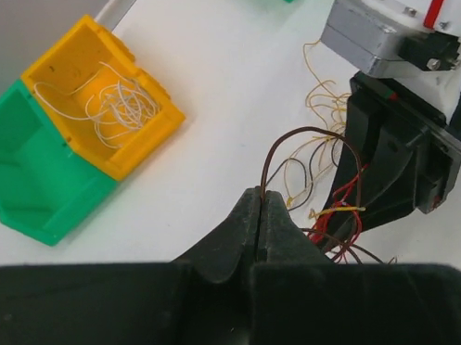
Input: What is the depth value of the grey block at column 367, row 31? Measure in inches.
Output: 6.9in.
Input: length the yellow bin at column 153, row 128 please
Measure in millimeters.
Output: 184mm.
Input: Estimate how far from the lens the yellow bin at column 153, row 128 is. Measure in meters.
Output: 0.451m.
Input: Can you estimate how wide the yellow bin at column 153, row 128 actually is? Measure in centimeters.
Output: 12.1cm.
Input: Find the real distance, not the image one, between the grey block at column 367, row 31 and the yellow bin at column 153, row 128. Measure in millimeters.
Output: 342mm.
